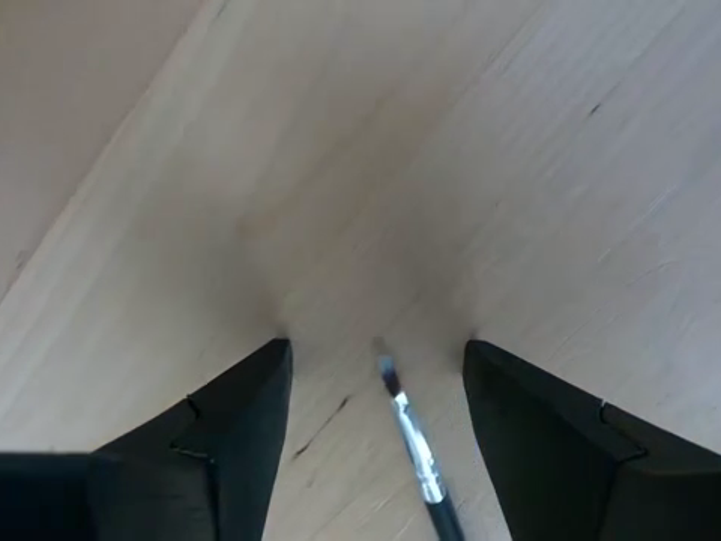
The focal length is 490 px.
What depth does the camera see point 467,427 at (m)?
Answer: about 0.100 metres
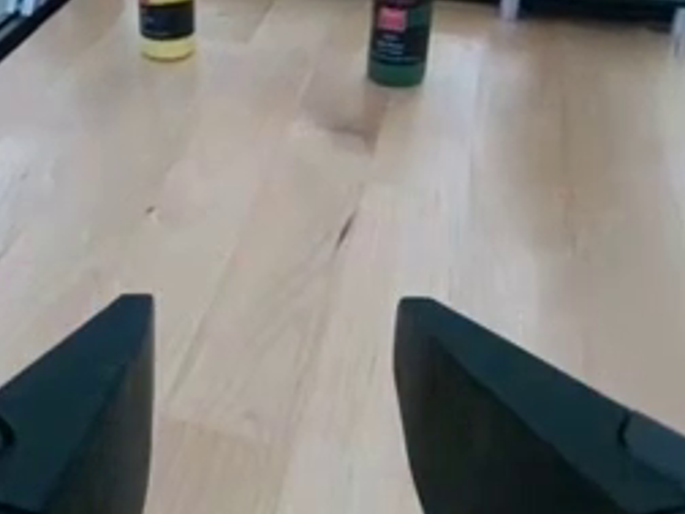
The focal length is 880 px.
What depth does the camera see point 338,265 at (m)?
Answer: about 0.378 metres
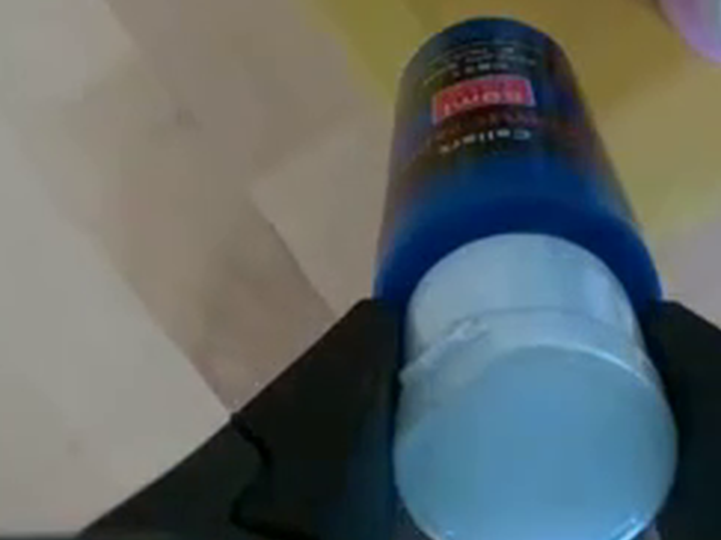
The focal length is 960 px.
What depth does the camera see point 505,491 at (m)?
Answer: about 0.089 metres
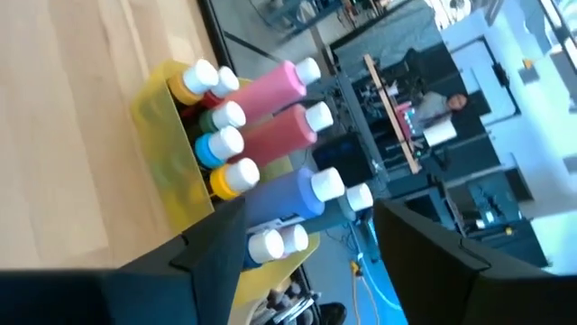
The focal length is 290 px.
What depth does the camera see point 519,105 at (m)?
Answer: about 3.276 metres
